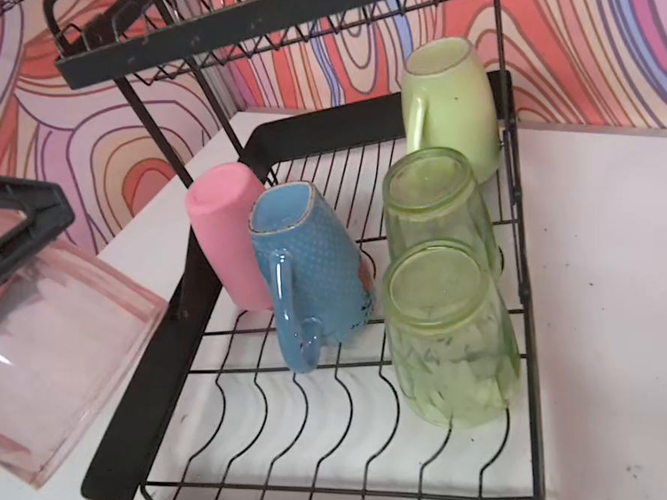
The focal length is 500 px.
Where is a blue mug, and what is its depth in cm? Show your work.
Pixel: (308, 257)
Endpoints: (290, 183), (333, 341)
Size in the image = √((333 - 290)² + (341 - 183)²) = 164 px
Real size ≈ 11.3 cm
Depth = focal length · real size / size in the image = 500 · 11.3 / 164 = 34.5 cm
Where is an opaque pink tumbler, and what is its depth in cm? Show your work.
Pixel: (223, 194)
Endpoints: (222, 164), (232, 301)
Size in the image = √((232 - 222)² + (301 - 164)²) = 137 px
Real size ≈ 11.1 cm
Depth = focal length · real size / size in the image = 500 · 11.1 / 137 = 40.5 cm
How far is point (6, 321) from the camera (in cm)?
17.5
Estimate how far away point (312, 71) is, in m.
0.701
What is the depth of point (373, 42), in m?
0.612
